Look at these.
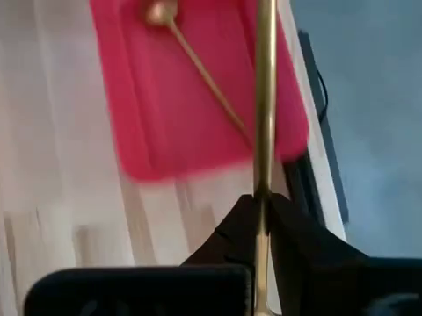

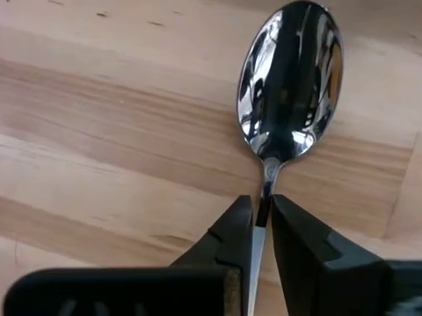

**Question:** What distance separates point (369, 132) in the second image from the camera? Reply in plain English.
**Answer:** Point (369, 132) in the second image sits 10.6 cm from the camera.

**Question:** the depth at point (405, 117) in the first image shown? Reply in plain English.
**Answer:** Seen from the camera, point (405, 117) in the first image shown lies at a depth of 120.0 cm.

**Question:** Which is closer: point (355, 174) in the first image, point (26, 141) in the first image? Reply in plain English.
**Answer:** The nearer to the camera, of point (355, 174) in the first image and point (26, 141) in the first image, is point (26, 141) in the first image.

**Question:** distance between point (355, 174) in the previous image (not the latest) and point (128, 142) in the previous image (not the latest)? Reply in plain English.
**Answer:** Point (355, 174) in the previous image (not the latest) and point (128, 142) in the previous image (not the latest) are 116.1 cm apart.

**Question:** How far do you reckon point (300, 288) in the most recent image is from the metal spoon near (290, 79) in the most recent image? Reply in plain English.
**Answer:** The actual distance between point (300, 288) in the most recent image and the metal spoon near (290, 79) in the most recent image is close to 6.7 cm.

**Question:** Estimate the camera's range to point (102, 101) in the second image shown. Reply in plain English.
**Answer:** The range from the camera to point (102, 101) in the second image shown is 12.3 cm.

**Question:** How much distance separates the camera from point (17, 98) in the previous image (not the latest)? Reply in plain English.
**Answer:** Looking through the camera, point (17, 98) in the previous image (not the latest) is about 24.6 cm away.

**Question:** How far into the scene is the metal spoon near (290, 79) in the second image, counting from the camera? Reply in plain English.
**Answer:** From the look of it, the metal spoon near (290, 79) in the second image is 9.8 cm from the camera.

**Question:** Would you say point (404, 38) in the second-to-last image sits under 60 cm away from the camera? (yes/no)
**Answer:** No.

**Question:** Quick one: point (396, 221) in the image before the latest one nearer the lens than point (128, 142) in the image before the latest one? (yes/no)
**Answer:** No.

